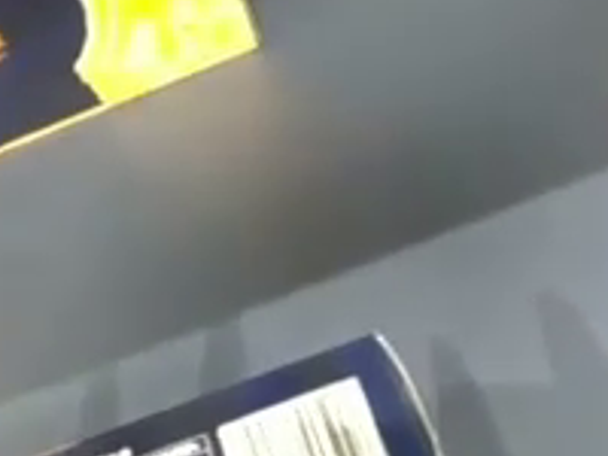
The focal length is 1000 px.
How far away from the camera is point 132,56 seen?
40.5 centimetres

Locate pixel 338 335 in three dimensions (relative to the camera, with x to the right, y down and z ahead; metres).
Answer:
(0.010, 0.035, 0.346)

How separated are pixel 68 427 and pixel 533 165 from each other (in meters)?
0.187

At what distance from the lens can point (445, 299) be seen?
348 mm

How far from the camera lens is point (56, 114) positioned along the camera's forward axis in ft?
1.362

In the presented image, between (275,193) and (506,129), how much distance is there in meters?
0.087

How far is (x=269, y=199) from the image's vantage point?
1.254 ft

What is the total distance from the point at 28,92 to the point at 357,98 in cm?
13.3

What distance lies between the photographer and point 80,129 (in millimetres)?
420

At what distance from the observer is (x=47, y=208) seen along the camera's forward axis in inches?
15.75

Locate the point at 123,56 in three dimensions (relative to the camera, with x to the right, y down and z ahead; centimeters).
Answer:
(-7.4, -7.1, 40.4)

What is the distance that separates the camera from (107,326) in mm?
363

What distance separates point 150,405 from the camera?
0.343 metres

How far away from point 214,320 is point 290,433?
0.150 meters

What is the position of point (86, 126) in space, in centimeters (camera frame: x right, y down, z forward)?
(-9.3, -4.3, 42.1)

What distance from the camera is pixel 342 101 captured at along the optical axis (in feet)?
1.322

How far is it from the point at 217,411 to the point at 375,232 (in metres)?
0.161

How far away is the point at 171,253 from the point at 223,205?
2.7 centimetres
